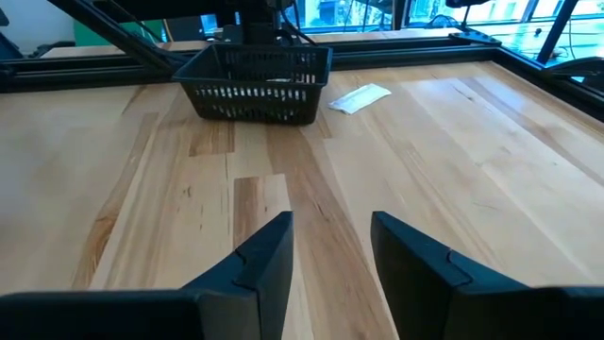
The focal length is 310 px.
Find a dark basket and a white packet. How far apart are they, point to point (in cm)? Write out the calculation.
Dark basket: pixel (259, 83), depth ≈ 30.3 cm
White packet: pixel (365, 94), depth ≈ 39.2 cm
Difference in the image plane ≈ 12.3 cm
Depth difference = 39.2 - 30.3 = 8.9 cm
Total distance = √(difference in the image plane² + depth difference²) = √(12.3² + 8.9²) = 15.2 cm
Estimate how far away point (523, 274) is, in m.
0.20
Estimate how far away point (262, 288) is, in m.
0.06
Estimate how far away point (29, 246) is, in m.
0.21
